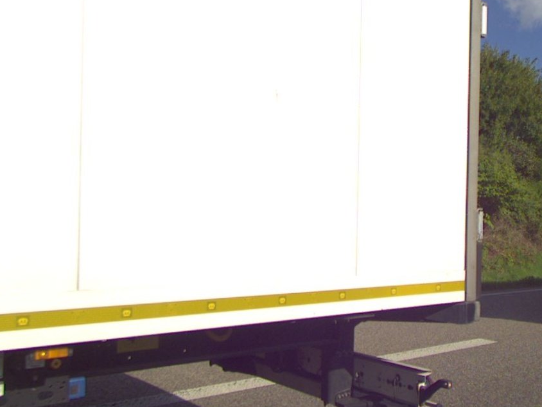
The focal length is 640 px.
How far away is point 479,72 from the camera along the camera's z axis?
3230mm

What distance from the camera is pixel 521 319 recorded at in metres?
9.96

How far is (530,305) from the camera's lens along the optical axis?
11.9 meters

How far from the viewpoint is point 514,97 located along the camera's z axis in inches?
1226

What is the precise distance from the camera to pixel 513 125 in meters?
32.4

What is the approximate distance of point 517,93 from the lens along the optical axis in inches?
1223

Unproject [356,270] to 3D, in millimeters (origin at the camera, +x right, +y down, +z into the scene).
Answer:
(373, 282, 2752)

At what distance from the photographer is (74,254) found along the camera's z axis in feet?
6.69

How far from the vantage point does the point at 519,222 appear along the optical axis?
85.9 feet

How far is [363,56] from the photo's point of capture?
110 inches
